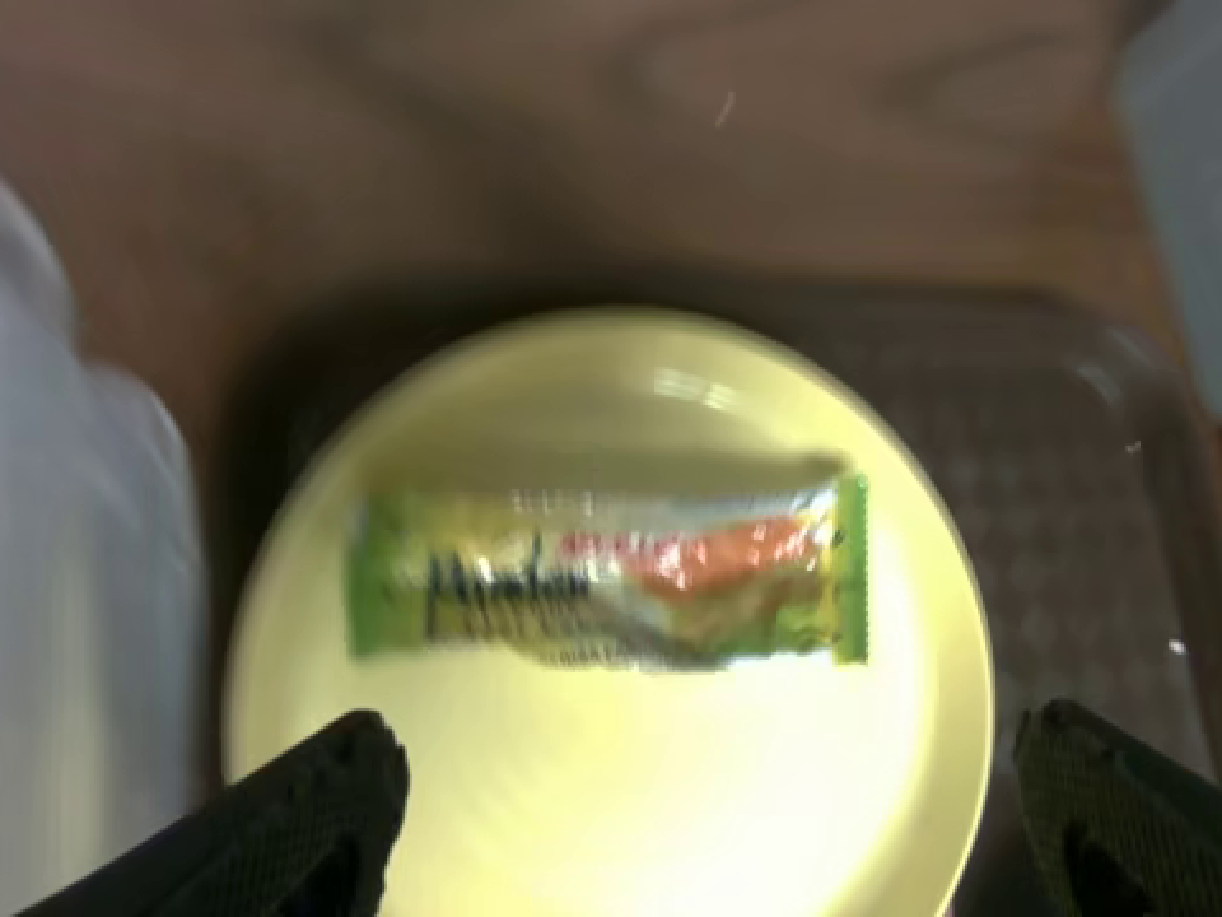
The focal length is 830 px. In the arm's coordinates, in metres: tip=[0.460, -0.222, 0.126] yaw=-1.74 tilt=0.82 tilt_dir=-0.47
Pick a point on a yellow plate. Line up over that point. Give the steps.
Yellow plate: pixel (759, 790)
Where the gripper would land: (544, 739)
Offset right in the picture: about 0.057 m
Offset up in the picture: about -0.013 m
Picture right, in the arm's axes = (cos(yaw), sin(yaw)) = (cos(-1.74), sin(-1.74)) = (-0.168, -0.986)
Picture up, in the arm's axes = (-sin(yaw), cos(yaw)) = (0.986, -0.168)
Move = offset right * picture right + offset up * picture up = 0.057 * (-0.168, -0.986) + (-0.013) * (0.986, -0.168) = (-0.022, -0.054) m
Target = tip + move = (0.460, -0.222) + (-0.022, -0.054) = (0.438, -0.276) m
Length of the move = sqrt((-0.022)^2 + (-0.054)^2) = 0.058 m
Lined up before the move (within 0.02 m)? 0.058 >= 0.02, so no
